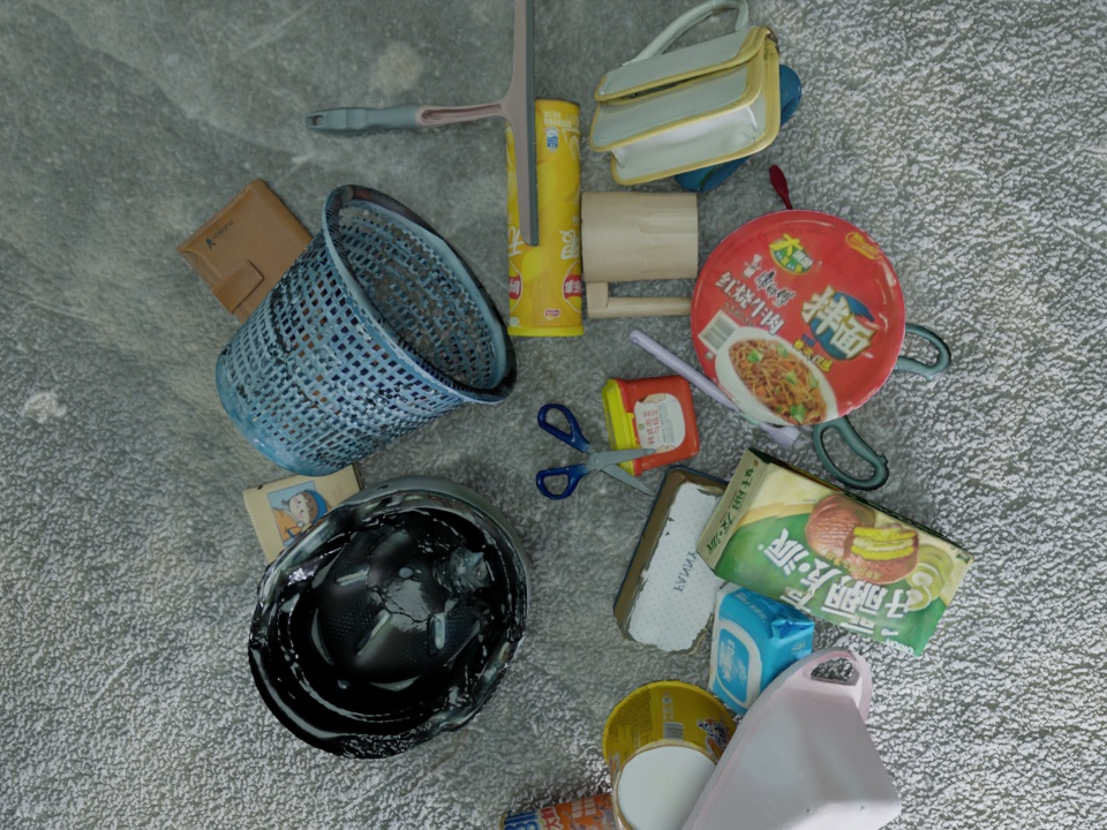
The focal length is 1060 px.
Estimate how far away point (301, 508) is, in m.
1.031
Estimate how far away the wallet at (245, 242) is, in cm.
101.0
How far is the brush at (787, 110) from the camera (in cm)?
95.9
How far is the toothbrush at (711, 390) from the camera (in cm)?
101.8
